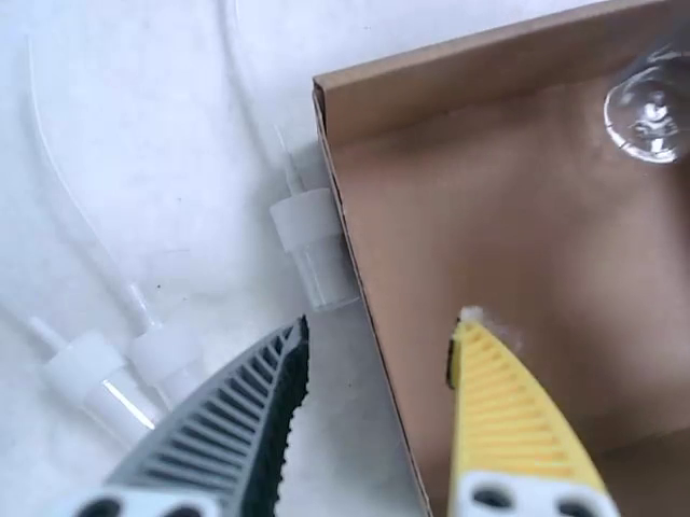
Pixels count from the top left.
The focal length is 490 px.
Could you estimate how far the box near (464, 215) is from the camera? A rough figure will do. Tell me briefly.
It's about 19 centimeters away.
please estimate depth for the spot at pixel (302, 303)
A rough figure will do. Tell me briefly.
It's about 19 centimeters away.
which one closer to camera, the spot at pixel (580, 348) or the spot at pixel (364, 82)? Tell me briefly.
The spot at pixel (364, 82), I think.
